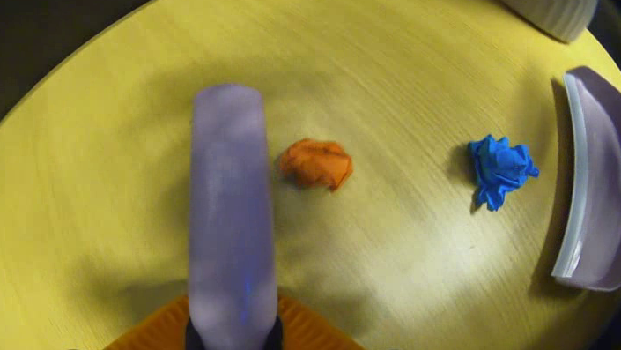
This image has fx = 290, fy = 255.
distance camera to the small broom seen at column 231, row 198	4 inches.
distance camera to point column 127, row 120	7 inches.
distance camera to the yellow table seen at column 90, row 137	7 inches.
distance camera to point column 153, row 228	6 inches.
distance camera to point column 298, row 212	6 inches.
